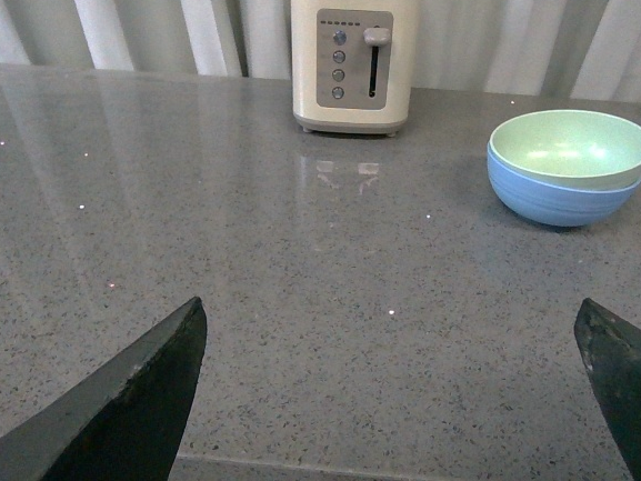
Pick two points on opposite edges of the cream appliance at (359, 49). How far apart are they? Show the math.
True size ~ 14.4 cm
Edges: (293, 48), (414, 51)
Size in pixels = sqrt((414 - 293)**2 + (51 - 48)**2) = 121 px
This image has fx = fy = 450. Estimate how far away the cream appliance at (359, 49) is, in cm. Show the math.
Depth = focal length * true size / size in pixels = 450 * 14.4 / 121 = 53.6 cm
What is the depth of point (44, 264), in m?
0.345
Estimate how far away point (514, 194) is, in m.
0.398
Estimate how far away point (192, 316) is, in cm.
9.1
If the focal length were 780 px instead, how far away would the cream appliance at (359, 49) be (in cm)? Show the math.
Depth = focal length * true size / size in pixels = 780 * 14.4 / 121 = 92.8 cm
